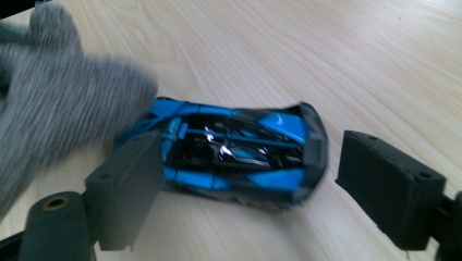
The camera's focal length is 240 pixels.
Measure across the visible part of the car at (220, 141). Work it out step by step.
True size ≈ 6.3 cm
Edges: (218, 199), (222, 107)
Size in the image = sqrt((222 - 218)^2 + (199 - 107)^2) = 92 px
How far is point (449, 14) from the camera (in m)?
0.23
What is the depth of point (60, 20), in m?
0.13
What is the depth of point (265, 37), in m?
0.25
